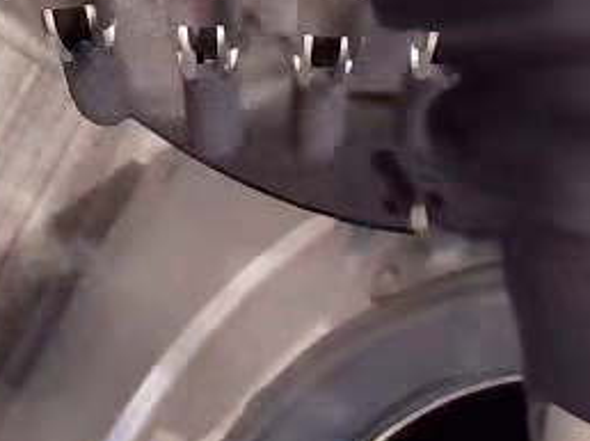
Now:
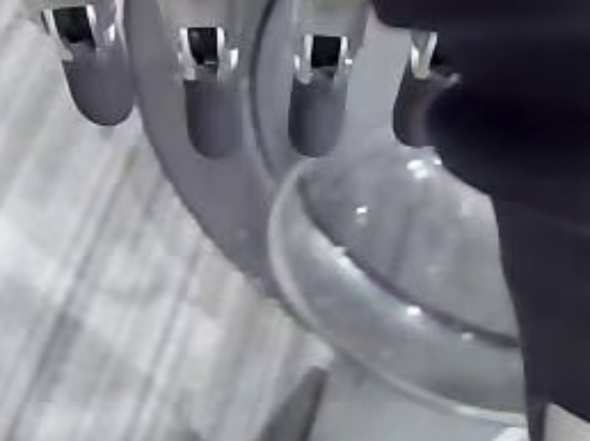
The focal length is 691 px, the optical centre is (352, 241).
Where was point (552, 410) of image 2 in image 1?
on the gripper
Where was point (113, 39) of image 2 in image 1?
on the gripper
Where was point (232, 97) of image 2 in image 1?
moved
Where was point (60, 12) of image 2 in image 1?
on the gripper
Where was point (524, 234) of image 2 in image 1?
on the gripper
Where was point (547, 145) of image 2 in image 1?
on the gripper
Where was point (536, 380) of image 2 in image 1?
on the gripper
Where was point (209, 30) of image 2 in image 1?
on the gripper
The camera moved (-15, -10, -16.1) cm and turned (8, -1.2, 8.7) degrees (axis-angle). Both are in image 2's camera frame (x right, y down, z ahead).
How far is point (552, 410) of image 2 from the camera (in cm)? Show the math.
Match in image 1: it moves with the camera, so can't triangulate
Estimated depth ≈ 7.7 cm
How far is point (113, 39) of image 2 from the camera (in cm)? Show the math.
Match in image 1: it moves with the camera, so can't triangulate
Estimated depth ≈ 15.5 cm
